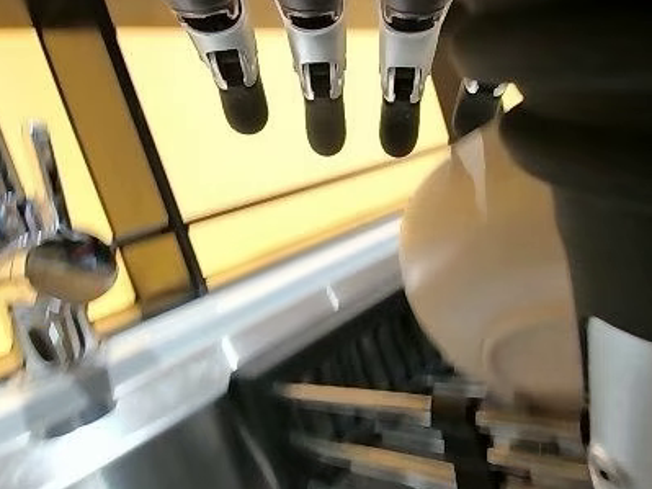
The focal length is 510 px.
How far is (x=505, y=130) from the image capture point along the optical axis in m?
0.066

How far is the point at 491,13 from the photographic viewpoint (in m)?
0.057

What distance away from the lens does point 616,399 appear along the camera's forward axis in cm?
6.8

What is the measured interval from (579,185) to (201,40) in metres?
0.115

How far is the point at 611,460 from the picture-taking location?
76mm

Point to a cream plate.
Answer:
(492,257)

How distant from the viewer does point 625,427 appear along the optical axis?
0.069 m

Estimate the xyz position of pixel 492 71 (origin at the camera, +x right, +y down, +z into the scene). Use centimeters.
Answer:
(2.0, -2.1, 6.0)

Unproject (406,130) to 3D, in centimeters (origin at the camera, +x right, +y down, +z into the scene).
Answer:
(2.5, -3.6, 15.8)

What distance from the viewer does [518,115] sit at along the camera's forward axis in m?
0.062

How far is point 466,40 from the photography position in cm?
6.0

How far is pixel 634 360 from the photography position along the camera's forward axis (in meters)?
0.062
